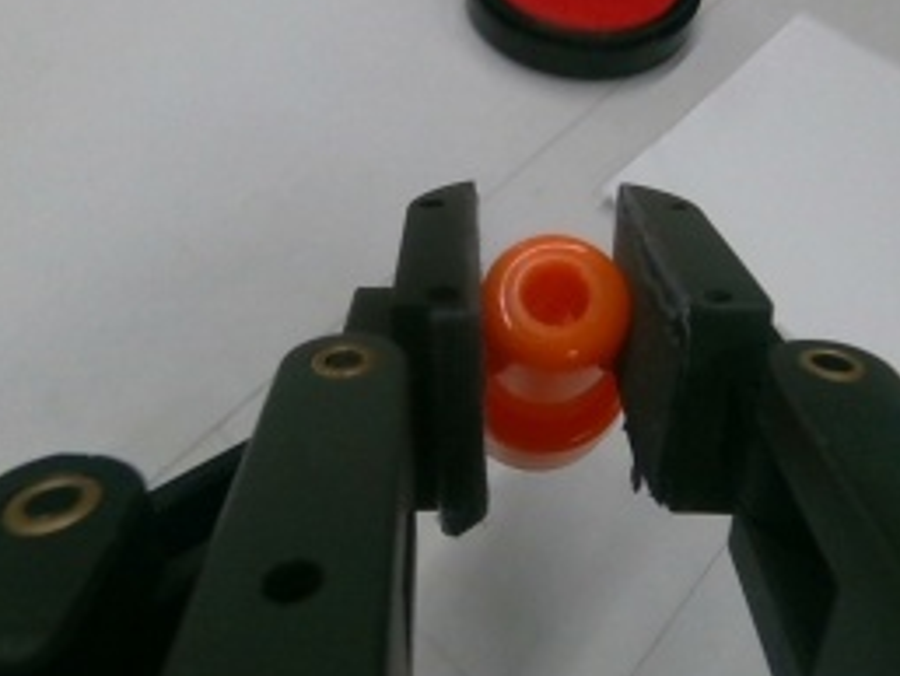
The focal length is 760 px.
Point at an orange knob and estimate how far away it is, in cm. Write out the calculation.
Pixel: (551, 281)
Endpoints: (556, 236), (556, 464)
Apparent span = 464 - 236 = 228 px
Actual span ~ 3.2 cm
Depth = focal length * actual span / apparent span = 760 * 3.2 / 228 = 10.7 cm
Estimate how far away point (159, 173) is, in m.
0.18
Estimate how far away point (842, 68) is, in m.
0.22
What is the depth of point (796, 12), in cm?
23.1
